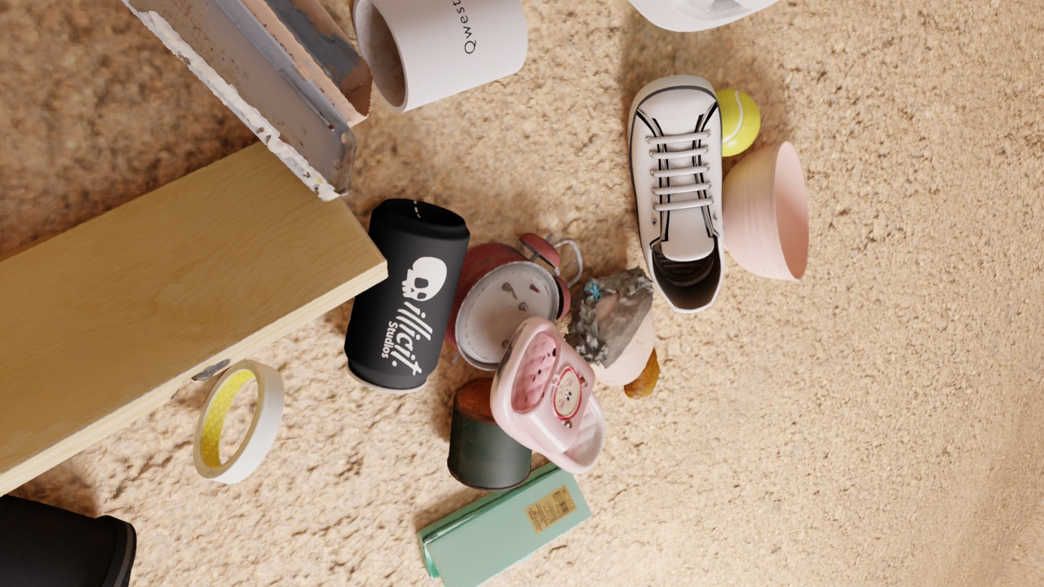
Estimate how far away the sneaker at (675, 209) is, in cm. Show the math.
Edges: (673, 75), (678, 312)
Real span across the line of sight ~ 22.8 cm
Span in pixels = sqrt((678 - 673)**2 + (312 - 75)**2) = 237 px
Focal length ~ 750 px
Depth = focal length * real span / span in pixels = 750 * 22.8 / 237 = 72.2 cm
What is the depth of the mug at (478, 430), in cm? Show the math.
Edges: (489, 378), (489, 491)
Real span across the line of sight ~ 11.3 cm
Span in pixels = 491 - 378 = 113 px
Depth = focal length * real span / span in pixels = 750 * 11.3 / 113 = 75.0 cm
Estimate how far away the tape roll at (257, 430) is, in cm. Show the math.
Edges: (259, 362), (219, 482)
Real span across the line of sight ~ 9.7 cm
Span in pixels = sqrt((259 - 219)**2 + (482 - 362)**2) = 126 px
Depth = focal length * real span / span in pixels = 750 * 9.7 / 126 = 57.7 cm
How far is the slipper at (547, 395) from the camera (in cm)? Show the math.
Edges: (547, 320), (548, 459)
Real span across the line of sight ~ 12.8 cm
Span in pixels = sqrt((548 - 547)**2 + (459 - 320)**2) = 139 px
Depth = focal length * real span / span in pixels = 750 * 12.8 / 139 = 69.1 cm
